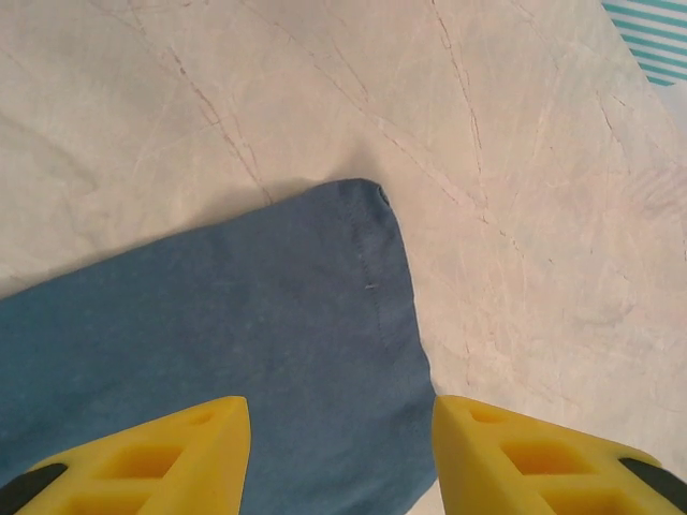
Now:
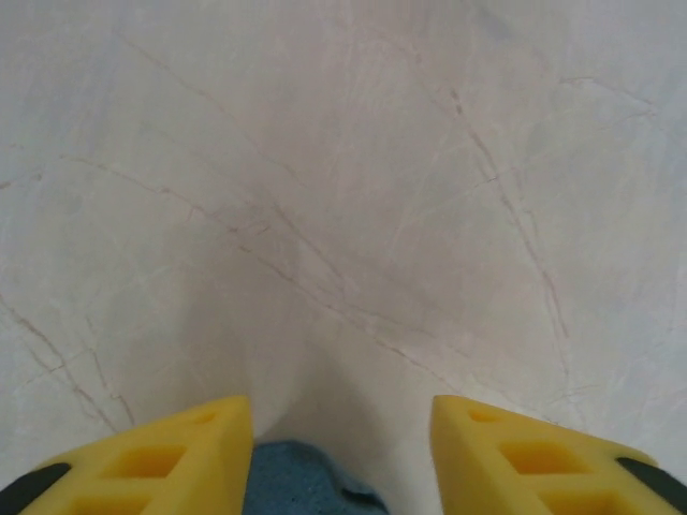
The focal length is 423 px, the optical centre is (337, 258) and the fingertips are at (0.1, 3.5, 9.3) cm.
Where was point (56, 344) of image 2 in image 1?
[215, 109]
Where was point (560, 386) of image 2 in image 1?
[476, 177]
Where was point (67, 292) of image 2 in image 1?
[221, 77]
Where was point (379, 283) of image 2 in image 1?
[386, 100]
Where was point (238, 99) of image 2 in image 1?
out of view
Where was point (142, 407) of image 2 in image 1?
[260, 154]
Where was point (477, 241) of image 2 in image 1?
[437, 84]
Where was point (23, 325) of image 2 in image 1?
[197, 94]
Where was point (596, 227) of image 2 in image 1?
[499, 86]
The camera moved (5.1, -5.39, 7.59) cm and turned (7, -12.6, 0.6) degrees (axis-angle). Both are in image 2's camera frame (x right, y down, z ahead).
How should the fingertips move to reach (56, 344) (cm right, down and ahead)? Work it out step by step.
Same point in image 1: (215, 109)
Lens distortion: small
With the camera's turn undone = (215, 109) rotated by (-7, 12.6, -0.6) degrees = (313, 170)
Shift in x = 313 − 56 = 257 px
Pixels from centre = 313 − 337 = -24 px
Depth = (focal length × move right − pixels from centre × move ahead) ÷ shift = (423 × 5.1 − (-24) × 7.59) ÷ 257 = (2157.3 − (-182.16)) ÷ 257 = 2339.46 ÷ 257 = 9.1 cm
Right of the camera = (x − centre x) × depth ÷ focal length = (56 − 337) × 9.1 ÷ 423 = -6.0 cm
Down from the camera = (y − centre y) × depth ÷ focal length = (344 − 258) × 9.1 ÷ 423 = 1.9 cm
From the fingertips = (right, down, depth) − fingertips = (-6.0, 1.9, 9.1) − (0.1, 3.5, 9.3) = (-6.1, -1.6, -0.2) cm
Between the fingers? no
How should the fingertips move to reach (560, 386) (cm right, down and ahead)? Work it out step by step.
Same point in image 1: (476, 177)
Lens distortion: small
With the camera's turn undone = (476, 177) rotated by (-7, 12.6, -0.6) degrees = (585, 222)
Shift in y = 222 − 386 = -164 px
Pixels from centre = 222 − 258 = -36 px
Depth = (focal length × move down − pixels from centre × move ahead) ÷ shift = (423 × (-5.39) − (-36) × 7.59) ÷ (-164) = (-2279.97 − (-273.24)) ÷ (-164) = -2006.73 ÷ (-164) = 12.2 cm
Right of the camera = (x − centre x) × depth ÷ focal length = (560 − 337) × 12.2 ÷ 423 = 6.4 cm
Down from the camera = (y − centre y) × depth ÷ focal length = (386 − 258) × 12.2 ÷ 423 = 3.7 cm
From the fingertips = (right, down, depth) − fingertips = (6.4, 3.7, 12.2) − (0.1, 3.5, 9.3) = (6.3, 0.2, 2.9) cm
Between the fingers? no
